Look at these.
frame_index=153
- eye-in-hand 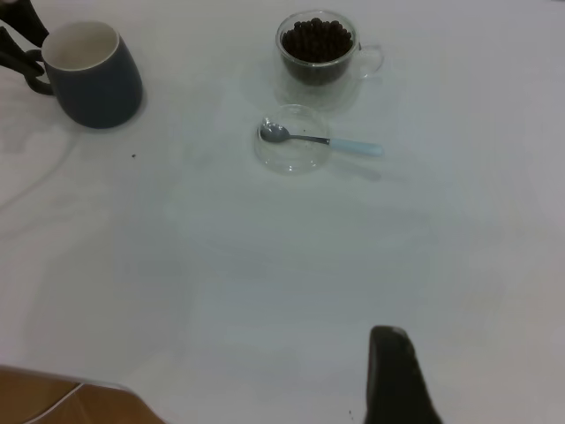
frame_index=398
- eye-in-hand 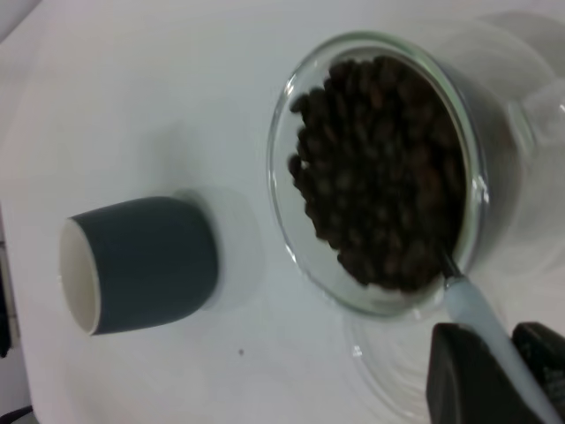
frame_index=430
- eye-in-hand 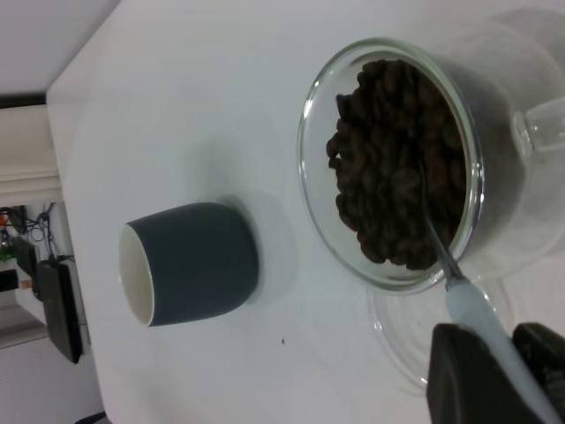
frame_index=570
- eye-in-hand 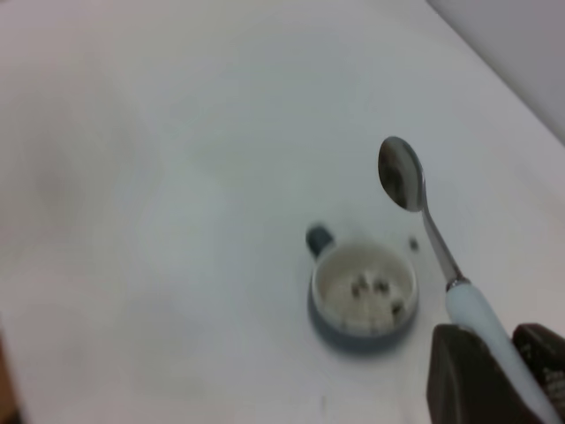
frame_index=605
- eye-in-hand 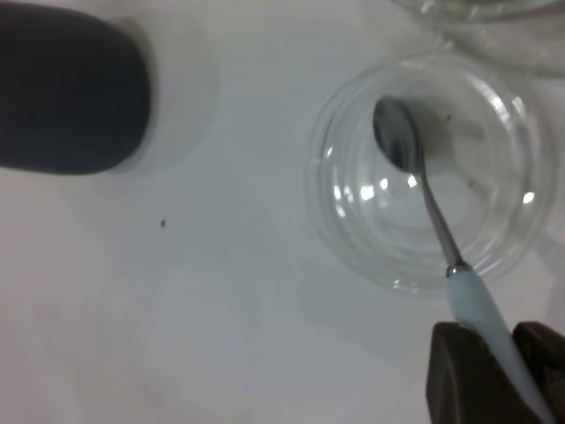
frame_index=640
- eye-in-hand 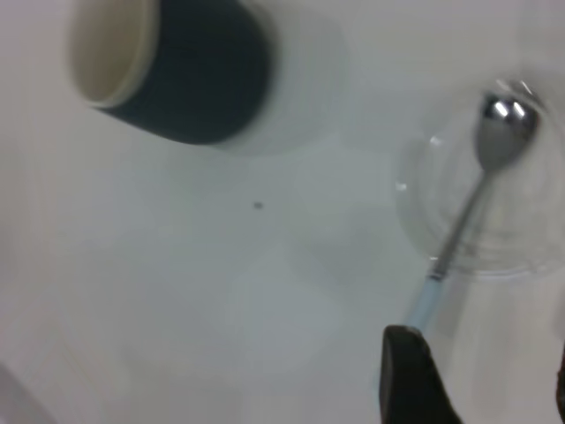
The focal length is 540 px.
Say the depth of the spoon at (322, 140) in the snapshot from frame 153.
0.585 m.

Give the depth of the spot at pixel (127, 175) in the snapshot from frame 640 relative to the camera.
0.412 m.

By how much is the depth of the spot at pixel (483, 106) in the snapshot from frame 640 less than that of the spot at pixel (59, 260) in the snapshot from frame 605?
0.143 m.

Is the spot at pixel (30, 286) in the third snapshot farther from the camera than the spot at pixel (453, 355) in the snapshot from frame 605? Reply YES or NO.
YES.

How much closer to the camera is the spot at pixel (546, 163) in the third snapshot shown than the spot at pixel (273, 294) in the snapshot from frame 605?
0.034 m.

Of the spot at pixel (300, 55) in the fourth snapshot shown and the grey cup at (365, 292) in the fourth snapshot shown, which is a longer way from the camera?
The spot at pixel (300, 55) in the fourth snapshot shown.

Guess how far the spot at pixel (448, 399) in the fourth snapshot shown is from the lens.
0.106 m.

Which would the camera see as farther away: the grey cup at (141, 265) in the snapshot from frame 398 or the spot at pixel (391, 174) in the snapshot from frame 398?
The grey cup at (141, 265) in the snapshot from frame 398.

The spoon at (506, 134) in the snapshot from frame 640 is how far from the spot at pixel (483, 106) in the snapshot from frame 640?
0.017 m.

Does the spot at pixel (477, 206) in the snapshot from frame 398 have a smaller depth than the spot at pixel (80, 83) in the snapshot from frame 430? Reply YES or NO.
YES.

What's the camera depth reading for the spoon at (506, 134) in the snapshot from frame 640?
0.241 m.

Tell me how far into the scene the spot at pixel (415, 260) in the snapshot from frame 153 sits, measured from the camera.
0.509 m.

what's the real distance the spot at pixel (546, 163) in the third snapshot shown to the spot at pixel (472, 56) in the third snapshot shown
0.056 m.

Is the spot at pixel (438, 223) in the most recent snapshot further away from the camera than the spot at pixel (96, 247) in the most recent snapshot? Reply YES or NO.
NO.

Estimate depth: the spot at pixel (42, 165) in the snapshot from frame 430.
0.929 m.

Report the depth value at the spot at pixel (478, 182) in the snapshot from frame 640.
0.248 m.

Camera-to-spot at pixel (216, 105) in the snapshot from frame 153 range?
0.616 m.

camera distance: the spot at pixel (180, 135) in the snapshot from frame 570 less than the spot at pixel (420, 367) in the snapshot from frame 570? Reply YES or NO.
NO.

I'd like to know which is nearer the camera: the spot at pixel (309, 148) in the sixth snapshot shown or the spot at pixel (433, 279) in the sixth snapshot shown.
The spot at pixel (433, 279) in the sixth snapshot shown.

